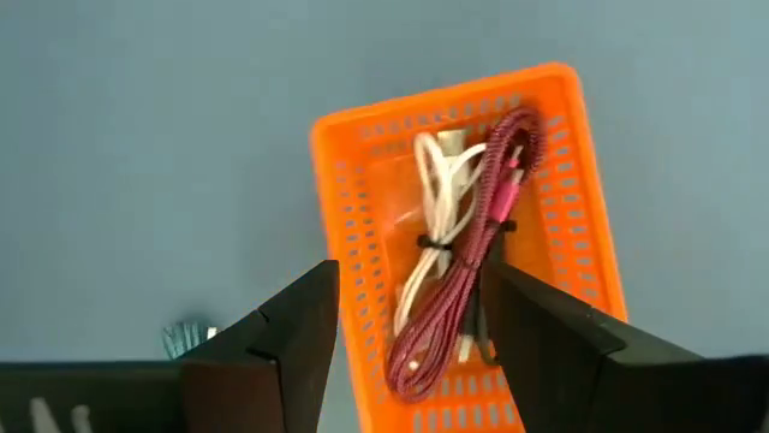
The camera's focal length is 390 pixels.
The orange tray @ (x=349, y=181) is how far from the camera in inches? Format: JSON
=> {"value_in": 8}
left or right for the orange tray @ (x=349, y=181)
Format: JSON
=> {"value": "left"}
